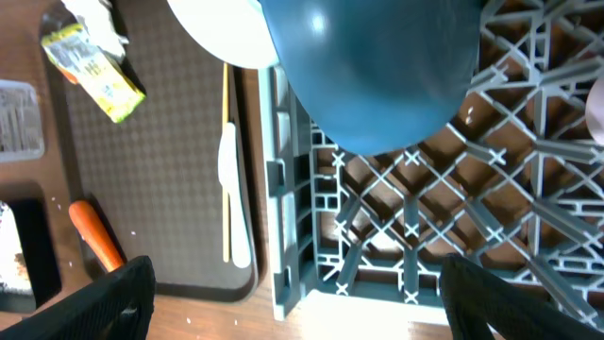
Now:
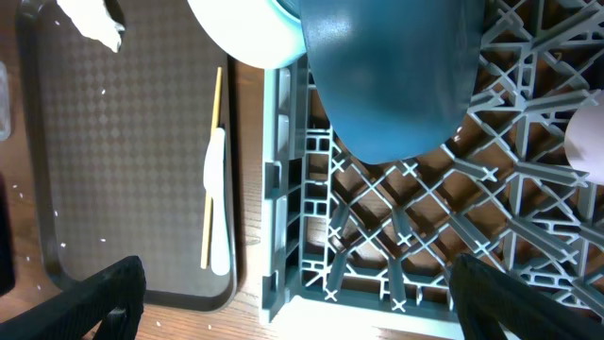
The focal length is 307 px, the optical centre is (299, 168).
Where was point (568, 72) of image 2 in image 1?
[587, 37]
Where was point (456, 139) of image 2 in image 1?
[468, 121]
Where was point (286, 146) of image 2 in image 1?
[289, 143]
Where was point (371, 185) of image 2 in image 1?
[380, 176]
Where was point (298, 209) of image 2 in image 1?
[309, 204]
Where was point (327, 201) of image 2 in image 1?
[337, 195]
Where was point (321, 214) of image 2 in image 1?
[333, 208]
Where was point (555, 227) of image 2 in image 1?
[583, 207]
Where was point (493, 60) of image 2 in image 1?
[501, 34]
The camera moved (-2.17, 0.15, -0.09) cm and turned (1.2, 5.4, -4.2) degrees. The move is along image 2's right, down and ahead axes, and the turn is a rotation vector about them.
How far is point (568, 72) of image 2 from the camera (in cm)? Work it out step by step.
Match in image 1: (587, 37)
Lens distortion: small
With the camera's turn undone = (587, 37) rotated by (-1.2, -5.4, 4.2) degrees = (543, 73)
Parallax in x = 543 − 568 = -25 px
Pixels from centre = 543 − 299 = 244 px
Depth = (focal length × move right − pixels from centre × move ahead) / parallax = (307 × (-2.17) − 244 × (-0.09)) / (-25) = (-666.19 − (-21.96)) / (-25) = -644.23 / (-25) = 25.8 cm
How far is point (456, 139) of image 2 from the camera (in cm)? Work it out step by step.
Match in image 1: (468, 121)
Lens distortion: small
With the camera's turn undone = (468, 121) rotated by (-1.2, -5.4, 4.2) degrees = (434, 140)
Parallax in x = 434 − 456 = -22 px
Pixels from centre = 434 − 299 = 135 px
Depth = (focal length × move right − pixels from centre × move ahead) / parallax = (307 × (-2.17) − 135 × (-0.09)) / (-22) = (-666.19 − (-12.15)) / (-22) = -654.04 / (-22) = 29.7 cm
